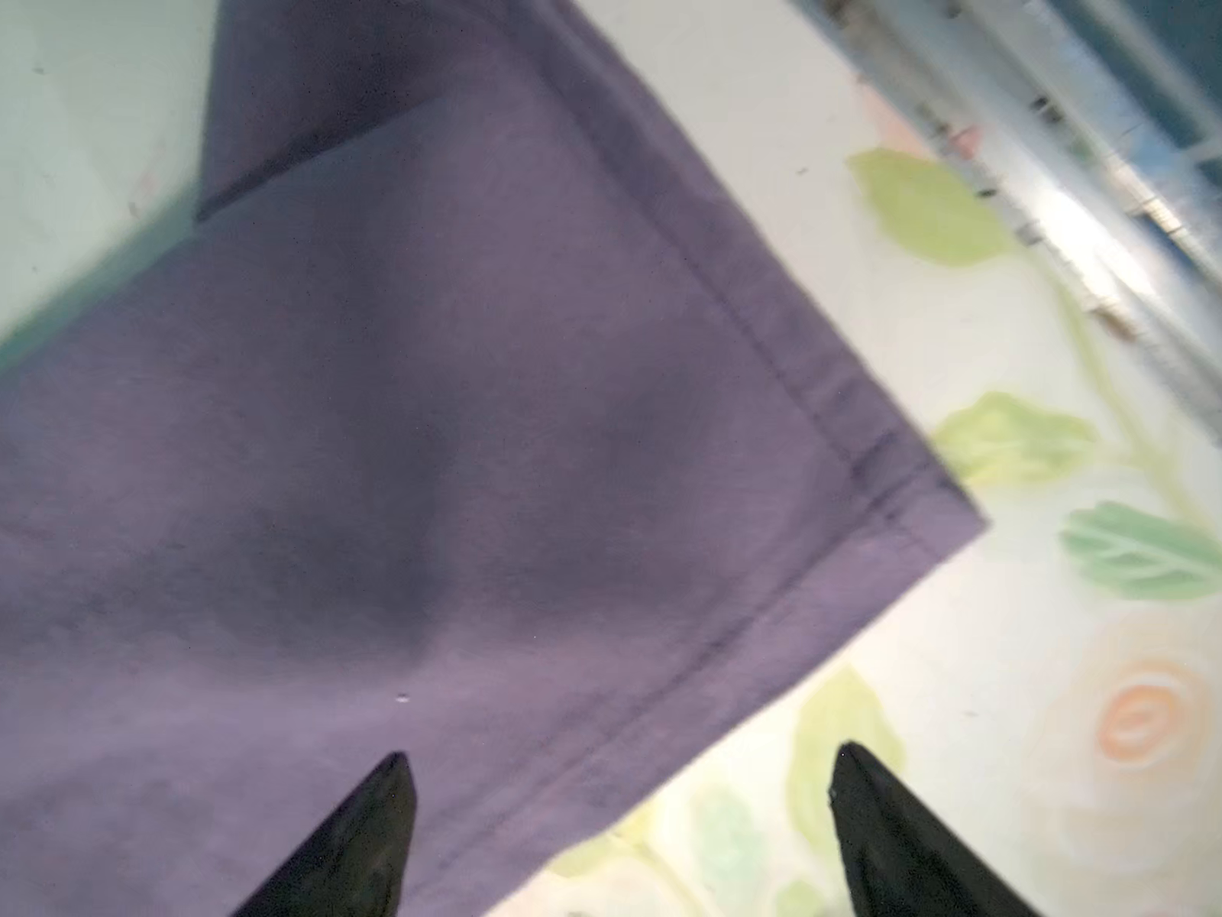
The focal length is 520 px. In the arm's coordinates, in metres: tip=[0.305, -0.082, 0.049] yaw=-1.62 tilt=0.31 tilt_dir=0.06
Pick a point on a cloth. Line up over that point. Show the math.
Cloth: at (465, 479)
Spot straight below the gripper: (613, 657)
Error right in the picture ≈ -0.035 m
Error up in the picture ≈ 0.044 m
Picture right, in the arm's axes = (cos(yaw), sin(yaw)) = (cos(-1.62), sin(-1.62)) = (-0.049, -0.999)
Picture up, in the arm's axes = (-sin(yaw), cos(yaw)) = (0.999, -0.049)
Move = error right * picture right + error up * picture up = -0.035 * (-0.049, -0.999) + 0.044 * (0.999, -0.049) = (0.046, 0.033) m
Target = tip + move = (0.305, -0.082) + (0.046, 0.033) = (0.351, -0.049) m
Distance to move = sqrt(0.046^2 + 0.033^2) = 0.057 m
Lined up already (within 0.02 m)? 0.057 >= 0.02, so no
